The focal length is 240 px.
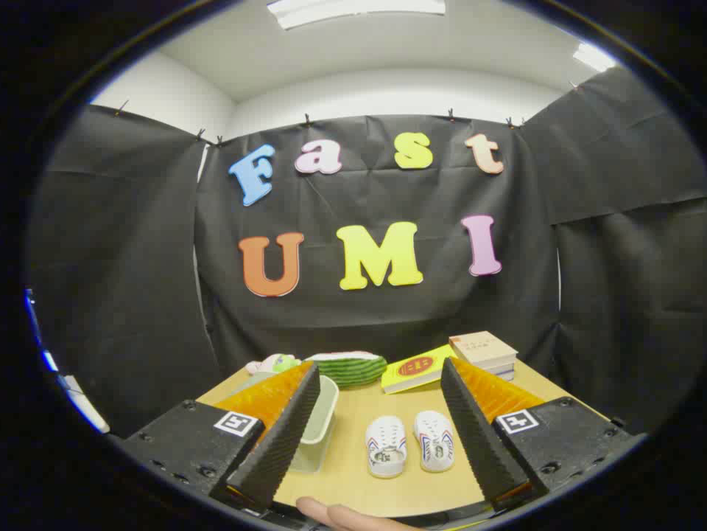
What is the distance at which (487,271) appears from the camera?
93.8cm

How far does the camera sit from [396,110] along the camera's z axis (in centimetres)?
108.0

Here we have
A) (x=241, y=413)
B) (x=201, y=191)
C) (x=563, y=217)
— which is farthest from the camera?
(x=201, y=191)

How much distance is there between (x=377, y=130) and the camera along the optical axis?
1.038m

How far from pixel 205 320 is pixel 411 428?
110.0cm

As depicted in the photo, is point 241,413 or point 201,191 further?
point 201,191

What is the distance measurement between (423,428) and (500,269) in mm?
845

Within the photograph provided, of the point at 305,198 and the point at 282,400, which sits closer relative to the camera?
the point at 282,400

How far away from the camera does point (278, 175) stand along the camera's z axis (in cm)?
107.1

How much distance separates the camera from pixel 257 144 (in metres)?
1.107

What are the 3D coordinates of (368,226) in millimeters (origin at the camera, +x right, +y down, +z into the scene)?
(63, -194, 1008)

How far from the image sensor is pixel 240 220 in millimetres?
1077

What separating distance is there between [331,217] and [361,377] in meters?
0.744

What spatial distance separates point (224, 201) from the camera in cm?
109.5

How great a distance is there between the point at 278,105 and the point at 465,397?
73.38 inches

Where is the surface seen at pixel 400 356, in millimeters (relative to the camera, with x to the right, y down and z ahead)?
(196, 456, 951)

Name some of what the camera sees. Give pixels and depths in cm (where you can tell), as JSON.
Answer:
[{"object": "light wooden tabletop", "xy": [359, 483]}, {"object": "storage box", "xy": [319, 428]}, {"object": "yellow book", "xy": [417, 369], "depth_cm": 70.5}, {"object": "watermelon-slice toy", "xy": [351, 366], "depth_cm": 70.7}]

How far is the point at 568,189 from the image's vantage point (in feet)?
2.382
